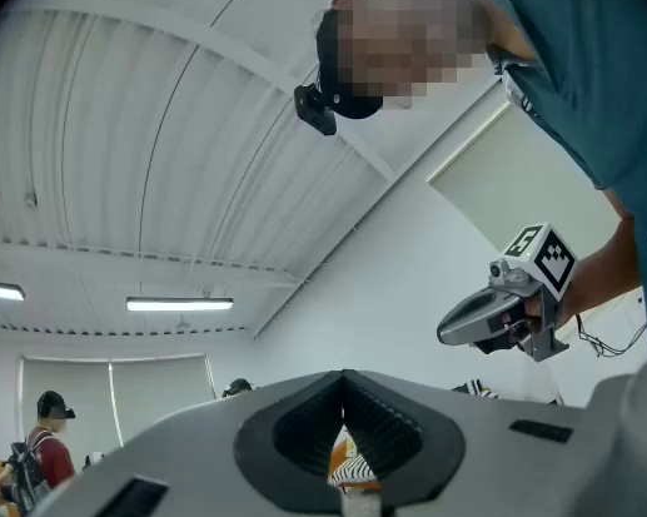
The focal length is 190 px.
sensor-to-spot at pixel <436, 115> distance	1.48 m
closer: the spot at pixel <407, 189> or the spot at pixel <174, 209>	the spot at pixel <174, 209>
the spot at pixel <223, 170> distance from lens	1.33 m
